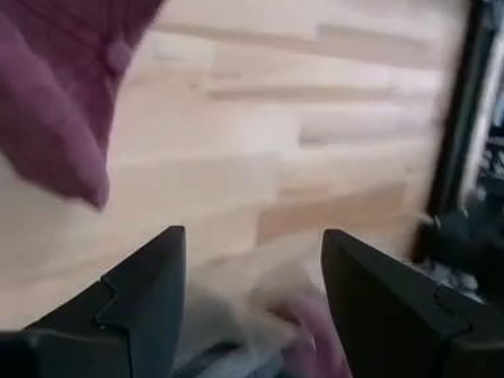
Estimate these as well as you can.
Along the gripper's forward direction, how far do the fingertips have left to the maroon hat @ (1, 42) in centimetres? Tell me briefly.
Approximately 8.6 cm.
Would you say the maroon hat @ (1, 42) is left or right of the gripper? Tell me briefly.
From what I can see, left.
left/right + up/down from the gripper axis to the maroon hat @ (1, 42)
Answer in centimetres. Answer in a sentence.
It's 10.3 cm to the left and 4.8 cm up in the gripper's frame.
